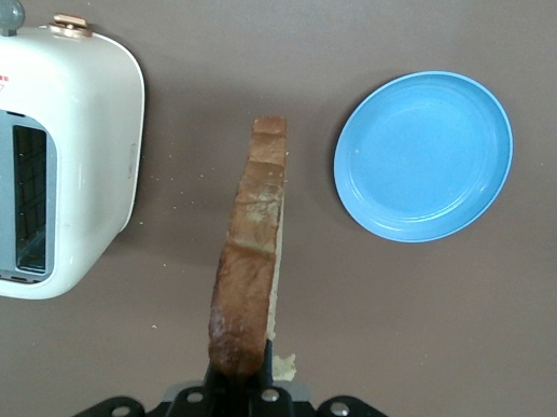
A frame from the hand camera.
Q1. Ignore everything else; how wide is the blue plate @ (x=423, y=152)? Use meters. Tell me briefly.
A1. 0.197 meters

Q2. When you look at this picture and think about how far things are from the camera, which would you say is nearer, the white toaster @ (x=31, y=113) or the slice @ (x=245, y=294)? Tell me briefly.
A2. Pretty sure it's the slice.

